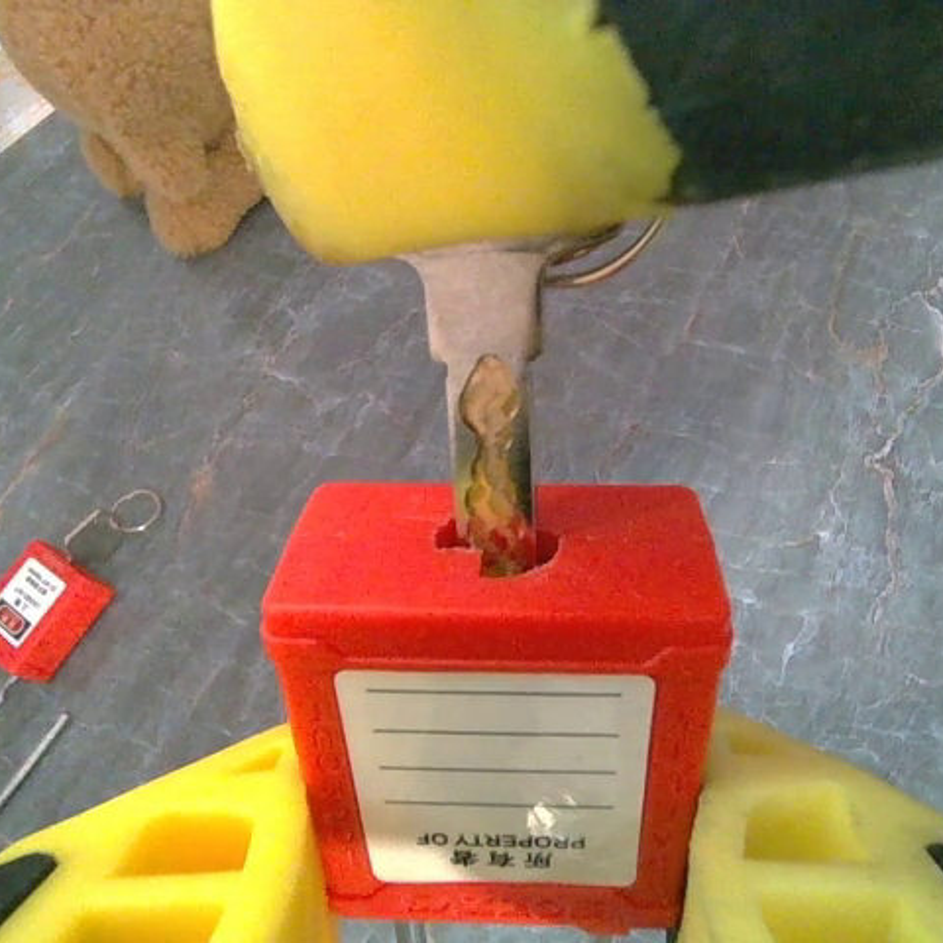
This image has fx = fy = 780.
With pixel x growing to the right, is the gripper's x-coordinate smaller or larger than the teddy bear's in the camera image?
larger

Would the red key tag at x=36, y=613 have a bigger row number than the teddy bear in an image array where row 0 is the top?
yes

